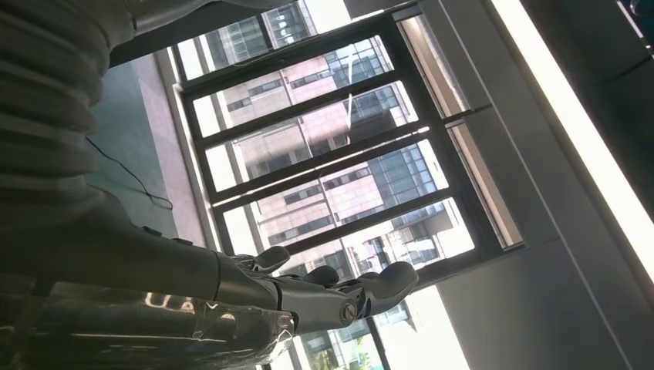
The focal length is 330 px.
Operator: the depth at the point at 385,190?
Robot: About 317 cm.
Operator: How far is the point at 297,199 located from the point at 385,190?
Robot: About 85 cm.
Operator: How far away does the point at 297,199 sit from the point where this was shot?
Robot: About 323 cm.
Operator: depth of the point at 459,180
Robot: About 308 cm.
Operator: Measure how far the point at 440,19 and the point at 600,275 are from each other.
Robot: About 262 cm.
